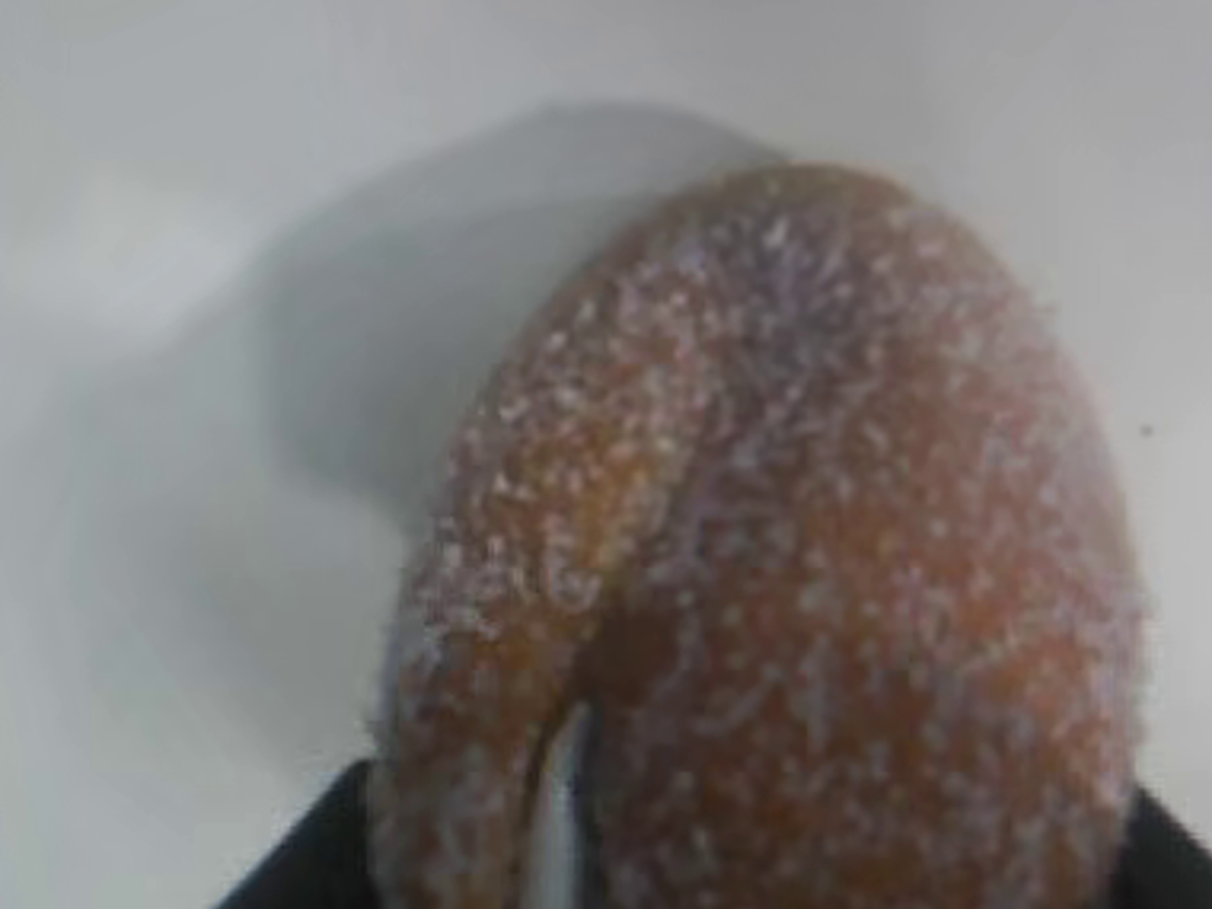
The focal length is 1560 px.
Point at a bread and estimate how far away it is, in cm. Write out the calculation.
Position in the image: (779, 508)
Endpoints: (384, 724), (1133, 724)
Span in pixels = 1133 - 384 = 749 px
Real span ≈ 4.5 cm
Depth = focal length × real span / span in pixels = 1560 × 4.5 / 749 = 9.4 cm
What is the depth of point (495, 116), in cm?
13.7
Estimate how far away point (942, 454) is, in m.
0.09
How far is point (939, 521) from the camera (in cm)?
9.1
